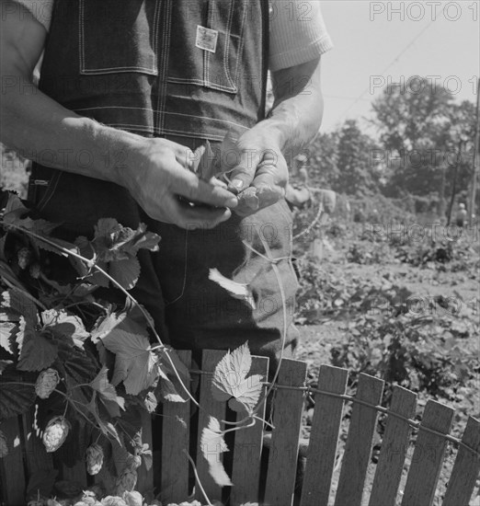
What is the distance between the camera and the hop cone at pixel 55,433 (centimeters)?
Around 149.8 centimeters.
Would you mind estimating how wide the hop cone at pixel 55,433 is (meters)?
roughly 0.035 meters
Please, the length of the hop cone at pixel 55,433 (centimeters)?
Probably 6.0 centimeters.
